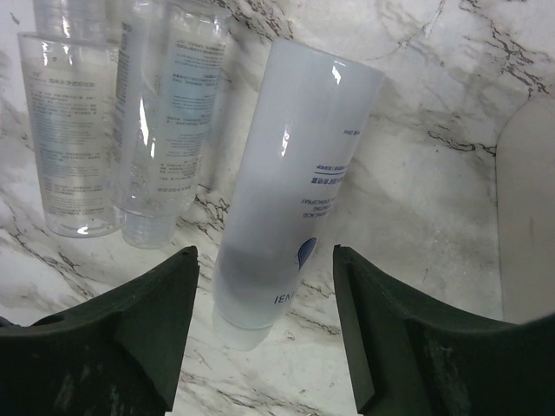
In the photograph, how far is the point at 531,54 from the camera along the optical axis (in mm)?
130

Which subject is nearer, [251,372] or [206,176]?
[206,176]

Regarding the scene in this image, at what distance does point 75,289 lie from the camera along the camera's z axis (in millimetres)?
249

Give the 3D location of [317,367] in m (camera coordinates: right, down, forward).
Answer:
(0.024, 0.101, 0.219)

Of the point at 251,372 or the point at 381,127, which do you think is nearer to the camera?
the point at 381,127

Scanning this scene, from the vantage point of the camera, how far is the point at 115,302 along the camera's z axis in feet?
0.284

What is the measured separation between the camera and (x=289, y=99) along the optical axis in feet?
0.388

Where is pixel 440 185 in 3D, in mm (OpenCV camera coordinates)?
(75, -12, 157)

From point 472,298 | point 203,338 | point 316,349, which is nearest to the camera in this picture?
point 472,298

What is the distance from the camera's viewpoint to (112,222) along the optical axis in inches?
7.13

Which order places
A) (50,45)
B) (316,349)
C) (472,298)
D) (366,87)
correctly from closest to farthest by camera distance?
1. (366,87)
2. (50,45)
3. (472,298)
4. (316,349)

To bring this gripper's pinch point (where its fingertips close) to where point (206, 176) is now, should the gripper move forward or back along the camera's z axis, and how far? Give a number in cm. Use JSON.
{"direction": "forward", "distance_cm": 3.7}

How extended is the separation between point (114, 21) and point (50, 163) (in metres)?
0.074

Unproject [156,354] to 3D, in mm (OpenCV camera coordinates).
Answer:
(-36, 42, 97)

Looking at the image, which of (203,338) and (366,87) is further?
(203,338)

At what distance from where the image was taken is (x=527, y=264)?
16.1cm

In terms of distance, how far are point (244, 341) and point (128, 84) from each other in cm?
13.3

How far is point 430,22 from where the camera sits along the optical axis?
13.4 cm

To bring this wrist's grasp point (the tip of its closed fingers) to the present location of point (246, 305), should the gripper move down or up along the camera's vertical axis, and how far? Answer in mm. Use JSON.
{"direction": "down", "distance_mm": 25}

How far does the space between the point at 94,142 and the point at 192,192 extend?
0.051m

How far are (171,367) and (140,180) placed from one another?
8.0cm

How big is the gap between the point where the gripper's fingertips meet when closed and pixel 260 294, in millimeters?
19

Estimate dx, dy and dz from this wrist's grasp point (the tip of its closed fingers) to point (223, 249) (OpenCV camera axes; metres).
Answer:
(-0.021, -0.001, 0.011)

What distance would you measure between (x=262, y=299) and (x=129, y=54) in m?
0.115

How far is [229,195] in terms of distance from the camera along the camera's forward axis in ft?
0.613

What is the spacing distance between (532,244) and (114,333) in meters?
0.175

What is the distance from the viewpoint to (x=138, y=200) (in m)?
0.155
